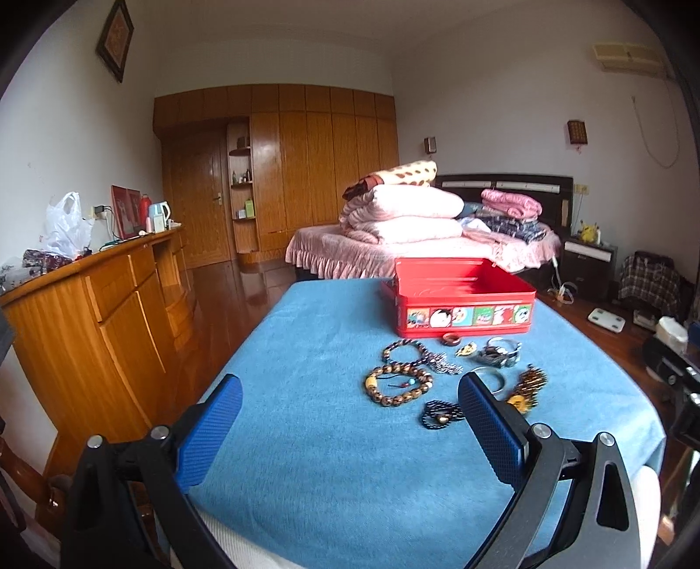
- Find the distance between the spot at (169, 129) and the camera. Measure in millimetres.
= 2410
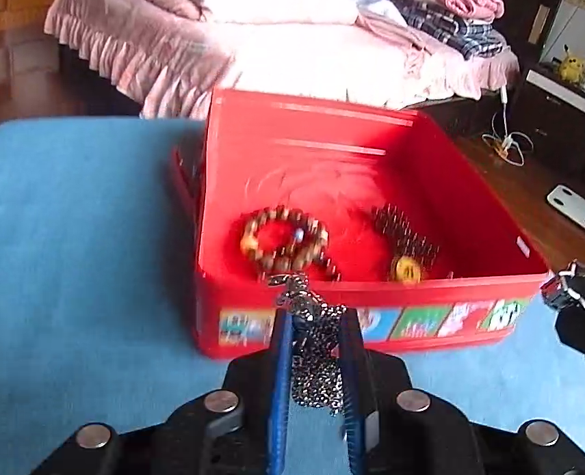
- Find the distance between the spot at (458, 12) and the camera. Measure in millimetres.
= 1452
